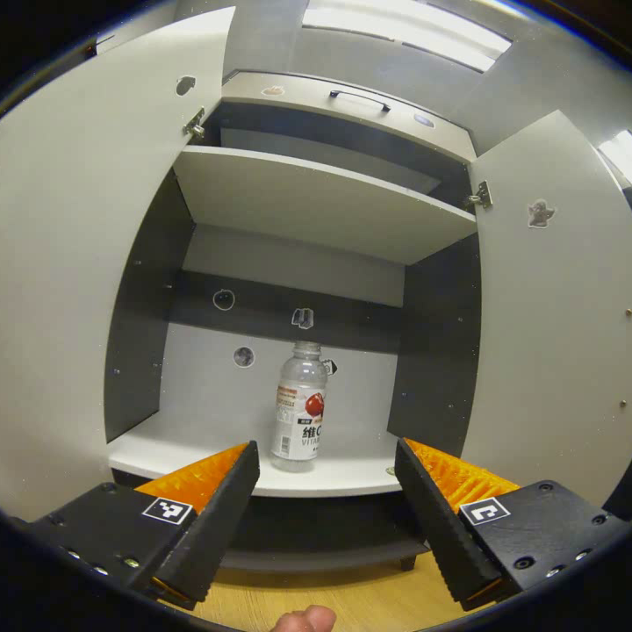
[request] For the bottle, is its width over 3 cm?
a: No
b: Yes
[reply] b
